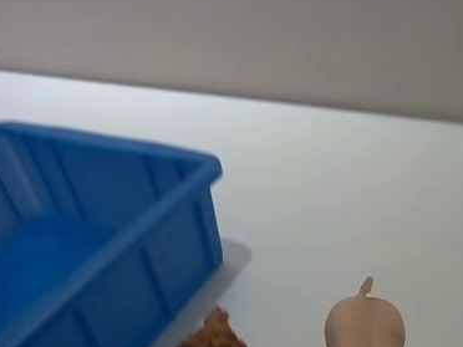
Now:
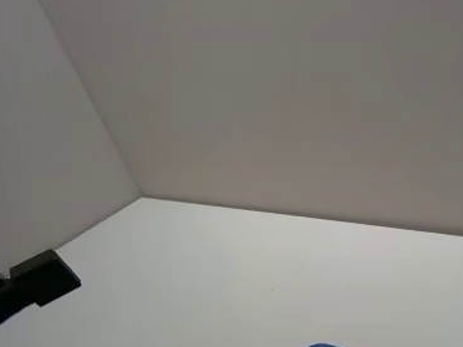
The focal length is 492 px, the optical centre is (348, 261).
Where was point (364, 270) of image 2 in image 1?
[94, 117]
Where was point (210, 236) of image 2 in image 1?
out of view
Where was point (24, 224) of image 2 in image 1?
out of view
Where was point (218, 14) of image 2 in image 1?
out of view
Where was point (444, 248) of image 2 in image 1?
[178, 102]
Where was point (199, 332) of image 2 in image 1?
out of view
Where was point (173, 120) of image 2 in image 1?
out of view
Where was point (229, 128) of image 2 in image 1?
out of view
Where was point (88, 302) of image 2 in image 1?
out of view
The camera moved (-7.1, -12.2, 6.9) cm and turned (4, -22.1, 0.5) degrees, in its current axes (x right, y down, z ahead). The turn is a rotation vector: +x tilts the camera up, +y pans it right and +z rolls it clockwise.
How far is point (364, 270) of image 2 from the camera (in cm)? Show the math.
In image 1: (94, 117)
Lens distortion: small
With the camera's turn undone = (94, 117) rotated by (-4, 22.1, -0.5) degrees = (304, 168)
Parallax in y = 168 - 270 = -102 px
Pixels from centre = 168 - 261 = -93 px
Depth = (focal length * move down - pixels from centre * move ahead) / parallax = (492 * (-12.2) - (-93) * 6.9) / (-102) = (-6002.4 - (-641.7)) / (-102) = -5360.7 / (-102) = 52.6 cm
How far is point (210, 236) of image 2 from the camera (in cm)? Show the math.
In image 1: out of view, so can't triangulate
Depth by eye ≈ 67.8 cm
